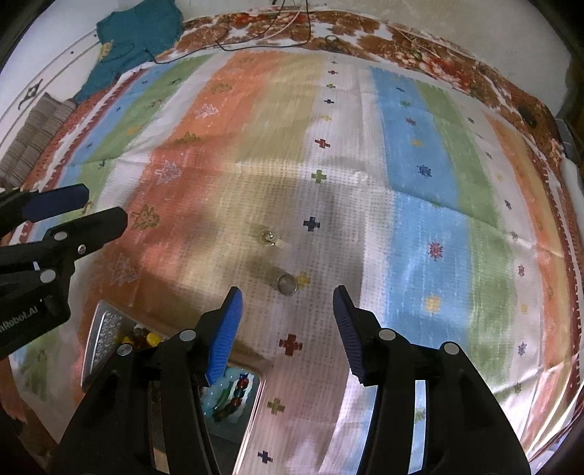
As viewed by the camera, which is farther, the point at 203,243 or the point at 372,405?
the point at 203,243

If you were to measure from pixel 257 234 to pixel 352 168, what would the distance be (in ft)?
0.42

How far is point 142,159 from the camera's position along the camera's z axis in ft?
0.83

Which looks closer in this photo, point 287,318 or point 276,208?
point 287,318

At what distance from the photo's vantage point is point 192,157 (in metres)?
0.26

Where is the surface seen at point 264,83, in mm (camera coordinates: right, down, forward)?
(-47, -273, 325)

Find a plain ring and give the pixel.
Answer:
[287,284]

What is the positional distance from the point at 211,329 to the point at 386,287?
16.5cm

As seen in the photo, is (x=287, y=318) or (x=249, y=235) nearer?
(x=287, y=318)

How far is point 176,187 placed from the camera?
0.24m

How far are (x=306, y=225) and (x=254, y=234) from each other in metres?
0.05

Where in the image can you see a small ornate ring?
[266,237]

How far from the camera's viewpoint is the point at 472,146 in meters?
0.29

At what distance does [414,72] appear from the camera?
39.4cm

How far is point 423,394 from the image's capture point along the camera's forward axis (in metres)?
0.15

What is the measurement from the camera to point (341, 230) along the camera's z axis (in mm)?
214

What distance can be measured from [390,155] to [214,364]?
0.29 m

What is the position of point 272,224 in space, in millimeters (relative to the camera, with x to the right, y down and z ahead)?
(-18, -14, 219)

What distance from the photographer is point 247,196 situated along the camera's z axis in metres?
0.23
